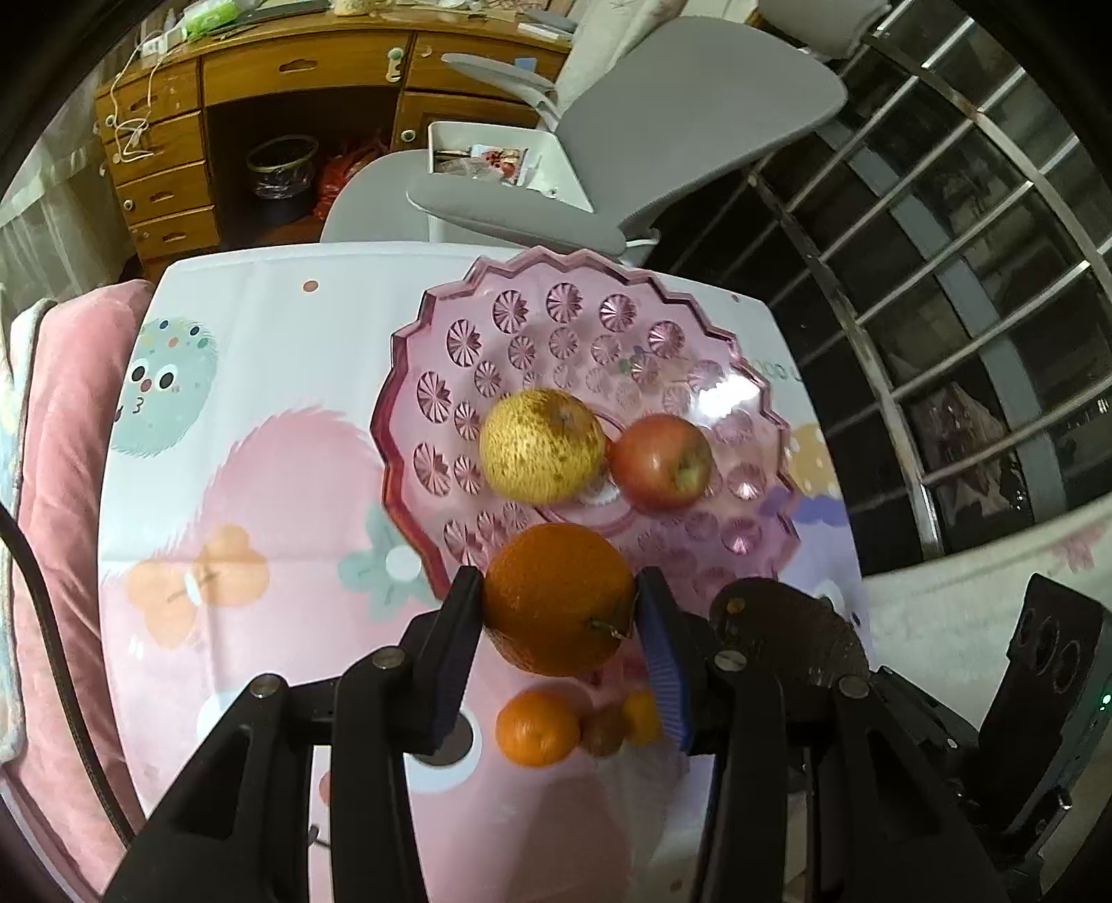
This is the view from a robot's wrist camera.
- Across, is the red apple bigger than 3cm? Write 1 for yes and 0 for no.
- 1
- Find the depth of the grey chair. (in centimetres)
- 48.6cm.
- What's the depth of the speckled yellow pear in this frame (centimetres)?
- 22.0cm.
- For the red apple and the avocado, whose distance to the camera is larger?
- The red apple.
